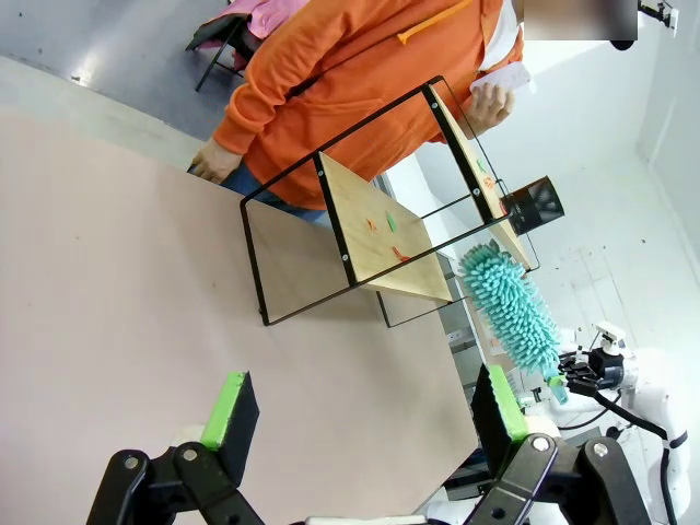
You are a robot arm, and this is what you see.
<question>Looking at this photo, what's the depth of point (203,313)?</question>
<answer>0.469 m.</answer>
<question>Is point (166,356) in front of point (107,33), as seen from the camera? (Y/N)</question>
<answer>Y.</answer>
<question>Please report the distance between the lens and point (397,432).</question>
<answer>0.730 m.</answer>
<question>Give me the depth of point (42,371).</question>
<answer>0.265 m.</answer>
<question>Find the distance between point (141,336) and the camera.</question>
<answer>0.377 m.</answer>
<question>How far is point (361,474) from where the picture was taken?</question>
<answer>0.582 m.</answer>
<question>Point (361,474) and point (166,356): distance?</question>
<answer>0.365 m.</answer>
